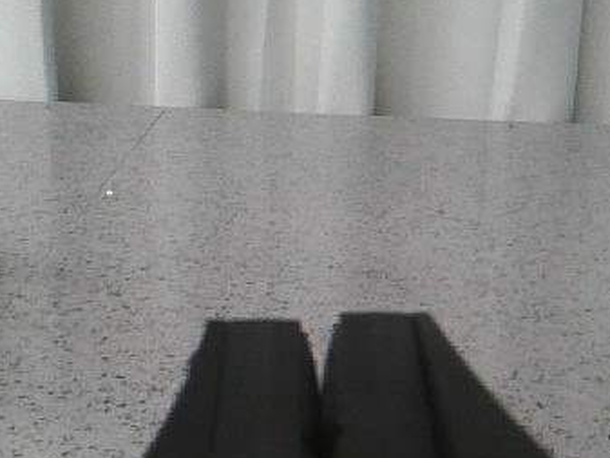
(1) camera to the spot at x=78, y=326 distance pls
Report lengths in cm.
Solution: About 38.4 centimeters.
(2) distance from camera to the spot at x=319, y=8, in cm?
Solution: Its depth is about 70.9 centimeters.
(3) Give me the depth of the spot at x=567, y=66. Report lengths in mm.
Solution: Around 712 millimeters.
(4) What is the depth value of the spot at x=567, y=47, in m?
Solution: 0.705 meters, roughly.
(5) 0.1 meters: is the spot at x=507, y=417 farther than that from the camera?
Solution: Nope
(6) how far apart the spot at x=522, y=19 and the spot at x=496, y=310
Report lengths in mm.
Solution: It's about 355 millimeters.
